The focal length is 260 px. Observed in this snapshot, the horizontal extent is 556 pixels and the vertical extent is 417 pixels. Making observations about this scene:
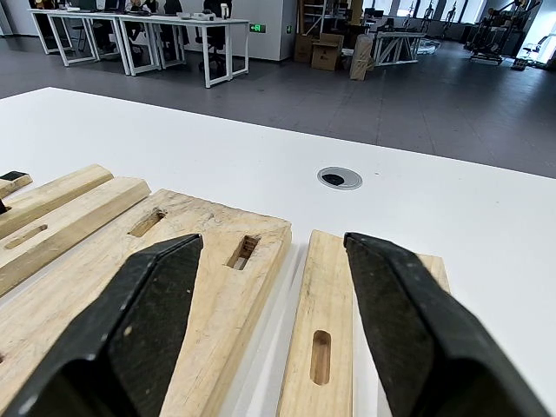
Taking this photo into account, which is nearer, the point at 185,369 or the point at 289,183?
the point at 185,369

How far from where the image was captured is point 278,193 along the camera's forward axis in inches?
12.50

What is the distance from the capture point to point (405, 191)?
1.097ft

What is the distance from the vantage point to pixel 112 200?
25.1 cm

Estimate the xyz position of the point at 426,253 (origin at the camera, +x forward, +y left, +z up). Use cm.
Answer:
(25.2, -14.4, -2.8)

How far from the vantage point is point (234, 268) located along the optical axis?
0.187 meters

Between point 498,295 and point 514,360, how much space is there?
0.057 m

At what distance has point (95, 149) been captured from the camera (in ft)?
1.237

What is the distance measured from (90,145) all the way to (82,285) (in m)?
0.305

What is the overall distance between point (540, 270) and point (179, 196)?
0.346 m

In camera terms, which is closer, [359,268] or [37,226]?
[359,268]

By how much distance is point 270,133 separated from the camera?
45.4cm

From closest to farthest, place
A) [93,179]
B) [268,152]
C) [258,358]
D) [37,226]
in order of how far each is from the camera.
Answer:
[258,358] → [37,226] → [93,179] → [268,152]

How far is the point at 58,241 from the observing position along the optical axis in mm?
213

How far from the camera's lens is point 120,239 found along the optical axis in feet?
0.674

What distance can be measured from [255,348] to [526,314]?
21.4 centimetres

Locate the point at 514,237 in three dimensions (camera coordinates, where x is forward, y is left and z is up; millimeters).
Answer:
(276, -251, -14)

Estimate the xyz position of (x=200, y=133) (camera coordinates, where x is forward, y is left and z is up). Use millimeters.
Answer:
(440, 126, 152)

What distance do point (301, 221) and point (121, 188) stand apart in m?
0.186

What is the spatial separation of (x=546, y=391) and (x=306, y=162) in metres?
0.321

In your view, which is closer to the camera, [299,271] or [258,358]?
[258,358]

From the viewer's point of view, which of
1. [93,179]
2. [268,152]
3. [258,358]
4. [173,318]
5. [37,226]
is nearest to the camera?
[173,318]

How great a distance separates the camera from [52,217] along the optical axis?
227 millimetres
